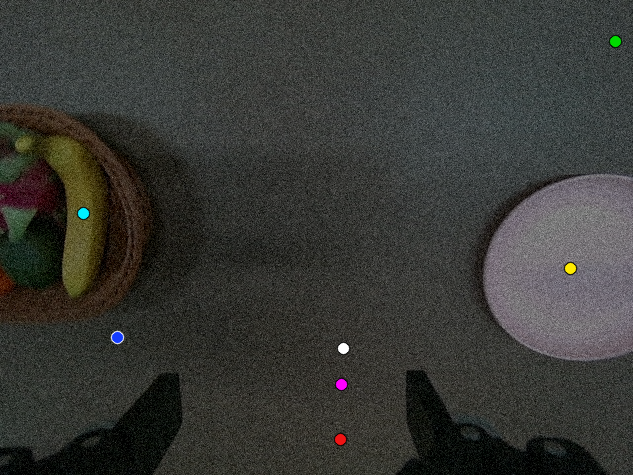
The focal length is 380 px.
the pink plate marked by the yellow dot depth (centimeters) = 39.7
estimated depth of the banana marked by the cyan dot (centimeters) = 42.9
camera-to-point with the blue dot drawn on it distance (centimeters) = 52.1
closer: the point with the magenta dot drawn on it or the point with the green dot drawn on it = point with the green dot drawn on it
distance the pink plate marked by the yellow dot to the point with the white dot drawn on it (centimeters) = 26.5
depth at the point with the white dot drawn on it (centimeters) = 46.9
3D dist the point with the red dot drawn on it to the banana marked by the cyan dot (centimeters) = 42.0
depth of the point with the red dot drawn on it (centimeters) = 49.8
